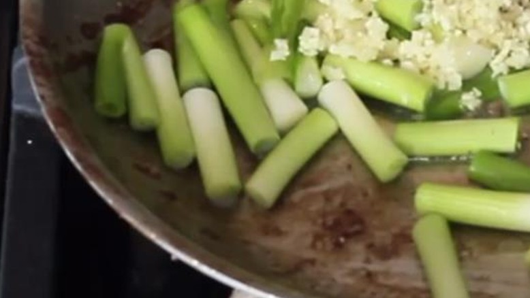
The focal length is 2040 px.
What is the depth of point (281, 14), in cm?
61.2
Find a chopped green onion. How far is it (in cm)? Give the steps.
Position in the image: (230, 78)
Edge pixels: (188, 5), (268, 149)
Span in the image = √((268 − 188)² + (149 − 5)²) = 165 px
Physical span ≈ 4.8 cm
Depth = focal length × physical span / span in the image = 2040 × 4.8 / 165 = 59.3 cm
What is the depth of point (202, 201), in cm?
57.4
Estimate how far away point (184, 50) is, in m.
0.607
